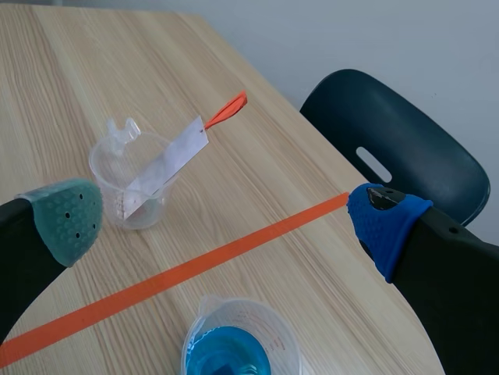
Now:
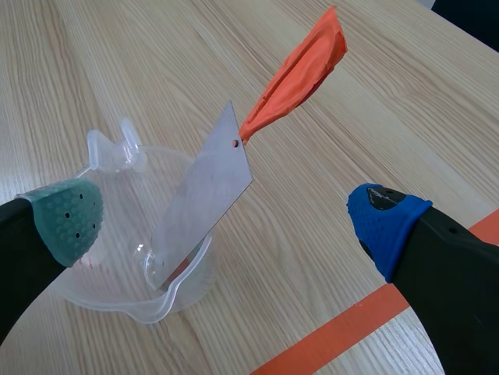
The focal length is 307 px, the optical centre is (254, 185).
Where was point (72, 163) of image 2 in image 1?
[63, 143]
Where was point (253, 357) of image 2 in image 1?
[181, 257]
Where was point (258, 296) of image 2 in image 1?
[186, 230]
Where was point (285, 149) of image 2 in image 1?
[208, 161]
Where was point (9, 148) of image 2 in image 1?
[9, 125]
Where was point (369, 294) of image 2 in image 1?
[246, 235]
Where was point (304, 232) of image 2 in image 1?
[215, 203]
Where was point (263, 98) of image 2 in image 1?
[217, 113]
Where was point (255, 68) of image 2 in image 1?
[193, 115]
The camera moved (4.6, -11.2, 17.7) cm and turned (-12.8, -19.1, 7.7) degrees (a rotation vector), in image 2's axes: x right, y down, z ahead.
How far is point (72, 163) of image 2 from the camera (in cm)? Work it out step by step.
In image 1: (63, 143)
Lens distortion: small
Without the rotation = (63, 143) rotated by (12.8, 19.1, -7.7) degrees = (172, 98)
Parallax in x = 172 - 72 = 100 px
Pixels from centre = 172 - 254 = -82 px
Depth = (focal length * move right - pixels from centre * move ahead) / parallax = (307 * 4.6 - (-82) * 17.7) / 100 = (1412.2 - (-1451.4)) / 100 = 2863.6 / 100 = 28.6 cm
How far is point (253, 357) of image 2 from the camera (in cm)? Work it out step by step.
In image 1: (181, 257)
Lens distortion: small
Without the rotation = (181, 257) rotated by (12.8, 19.1, -7.7) degrees = (291, 188)
Parallax in y = 188 - 357 = -169 px
Pixels from centre = 188 - 185 = 3 px
Depth = (focal length * move down - pixels from centre * move ahead) / parallax = (307 * (-11.2) - 3 * 17.7) / (-169) = (-3438.4 - 53.1) / (-169) = -3491.5 / (-169) = 20.7 cm
